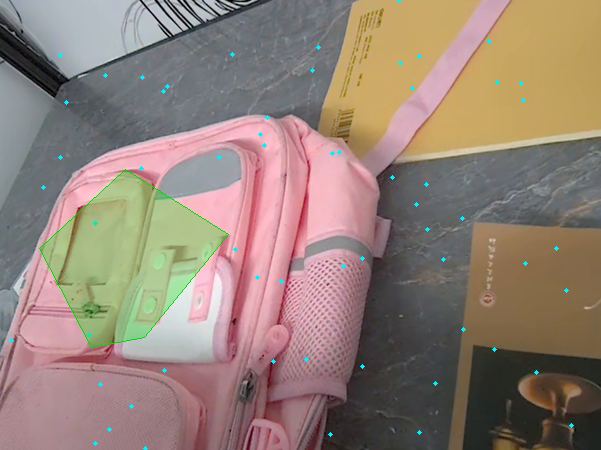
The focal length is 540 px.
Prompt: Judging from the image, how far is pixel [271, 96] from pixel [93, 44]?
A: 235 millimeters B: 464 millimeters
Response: B

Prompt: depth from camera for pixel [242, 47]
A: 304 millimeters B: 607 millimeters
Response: B

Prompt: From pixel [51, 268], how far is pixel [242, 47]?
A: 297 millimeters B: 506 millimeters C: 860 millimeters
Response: A

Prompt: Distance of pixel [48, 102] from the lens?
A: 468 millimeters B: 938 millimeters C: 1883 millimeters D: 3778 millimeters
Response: B

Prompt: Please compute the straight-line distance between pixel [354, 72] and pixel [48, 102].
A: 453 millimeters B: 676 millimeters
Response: B

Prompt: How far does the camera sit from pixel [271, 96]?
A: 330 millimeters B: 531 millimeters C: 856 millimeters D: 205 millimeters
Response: B

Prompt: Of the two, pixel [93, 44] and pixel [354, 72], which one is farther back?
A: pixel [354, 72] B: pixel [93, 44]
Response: B

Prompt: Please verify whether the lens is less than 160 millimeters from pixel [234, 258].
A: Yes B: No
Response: B

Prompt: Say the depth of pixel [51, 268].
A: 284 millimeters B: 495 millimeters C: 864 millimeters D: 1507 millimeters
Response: B

